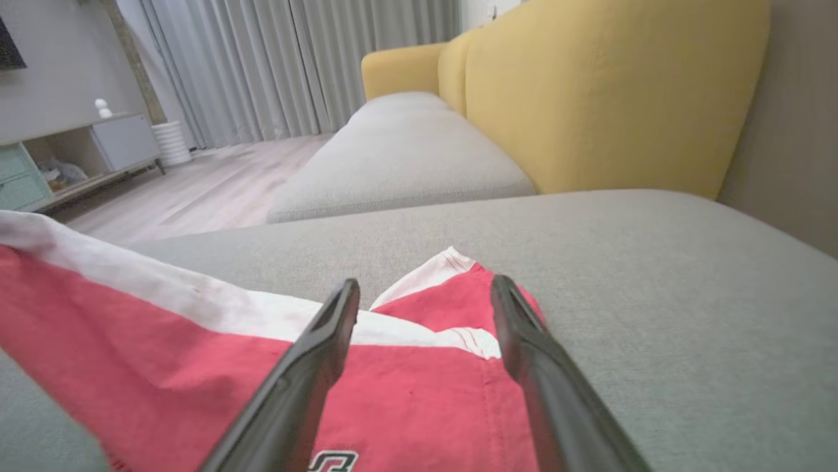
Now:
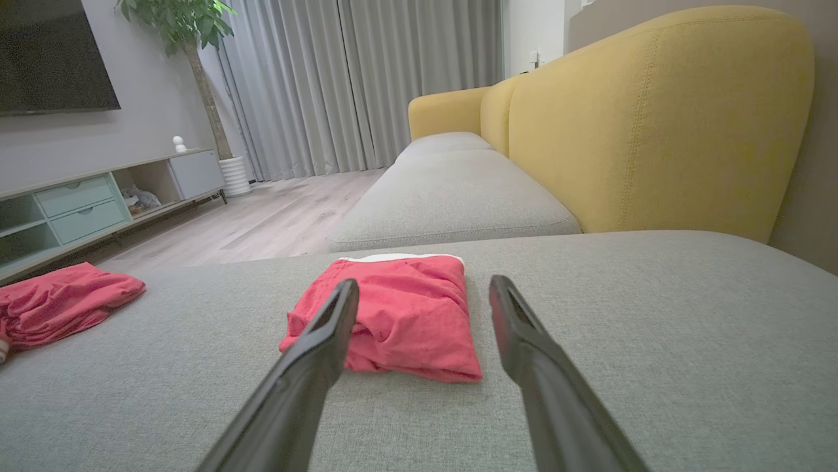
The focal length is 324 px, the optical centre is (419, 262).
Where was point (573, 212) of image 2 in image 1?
[528, 172]
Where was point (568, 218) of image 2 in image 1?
[523, 179]
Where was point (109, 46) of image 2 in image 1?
out of view
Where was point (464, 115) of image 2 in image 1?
[421, 74]
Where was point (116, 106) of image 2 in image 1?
[21, 65]
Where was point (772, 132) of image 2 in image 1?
[726, 86]
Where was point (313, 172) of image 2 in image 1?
[261, 137]
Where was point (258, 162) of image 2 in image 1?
[198, 128]
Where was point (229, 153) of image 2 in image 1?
[163, 117]
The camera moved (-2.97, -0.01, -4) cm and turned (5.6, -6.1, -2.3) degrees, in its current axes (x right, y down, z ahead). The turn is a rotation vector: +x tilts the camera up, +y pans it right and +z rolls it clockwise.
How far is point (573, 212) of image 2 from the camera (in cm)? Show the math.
Same point in image 1: (528, 172)
Lens distortion: small
With the camera's turn undone = (528, 172) rotated by (-5.6, 6.1, 2.3) degrees = (568, 207)
Shift in x = 568 - 573 = -5 px, too small to triangulate
Estimated depth ≈ 74.7 cm
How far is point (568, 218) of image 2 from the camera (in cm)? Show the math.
Same point in image 1: (523, 179)
Lens distortion: small
With the camera's turn undone = (523, 179) rotated by (-5.6, 6.1, 2.3) degrees = (563, 214)
Shift in x = 563 - 568 = -5 px, too small to triangulate
Estimated depth ≈ 67.6 cm
